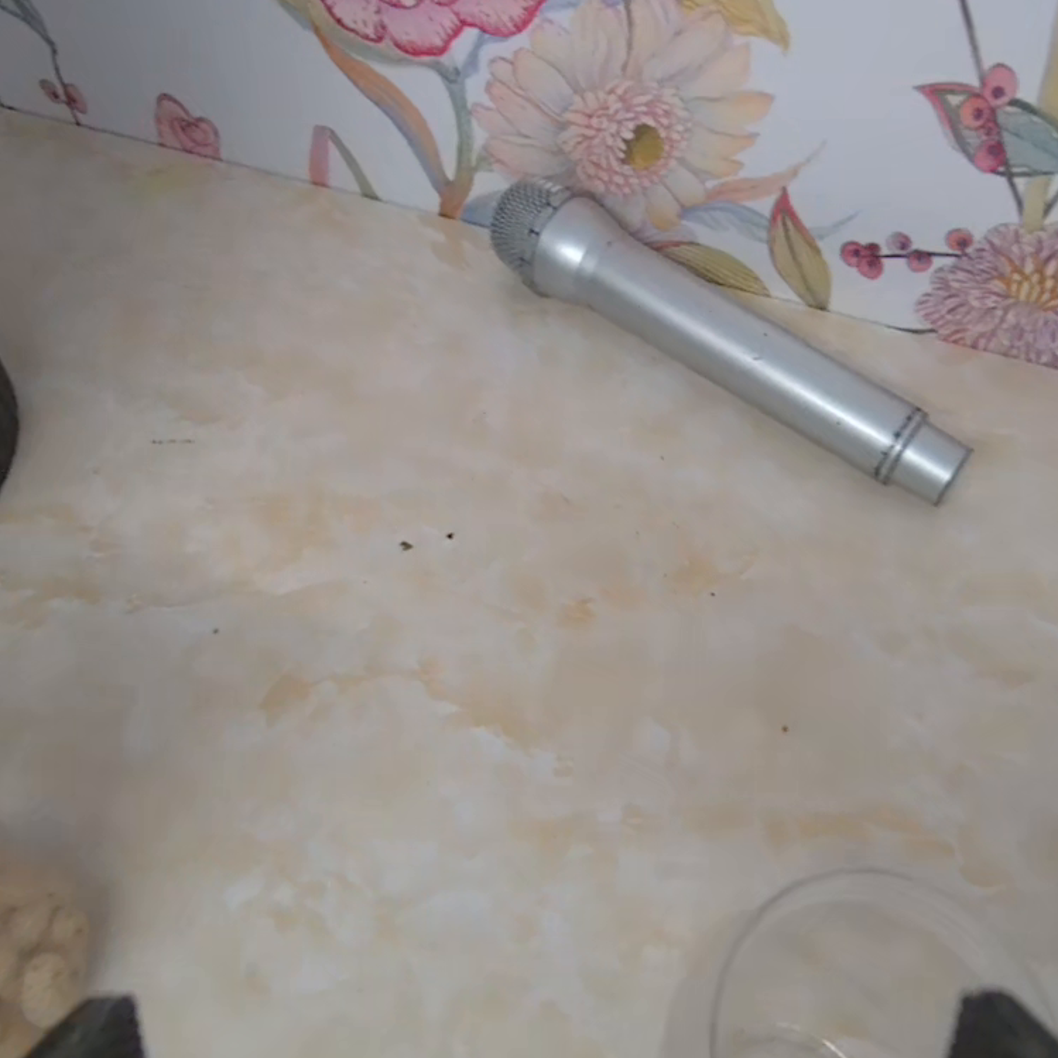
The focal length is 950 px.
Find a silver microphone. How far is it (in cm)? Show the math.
Location: (560, 238)
Opposite edges: (495, 207), (962, 466)
Span in pixels = sqrt((962 - 495)^2 + (466 - 207)^2) = 534 px
Real span ≈ 22.9 cm
Distance = focal length * real span / span in pixels = 950 * 22.9 / 534 = 40.7 cm
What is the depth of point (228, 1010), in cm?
29.2
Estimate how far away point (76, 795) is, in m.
0.34
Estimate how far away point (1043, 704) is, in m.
0.33
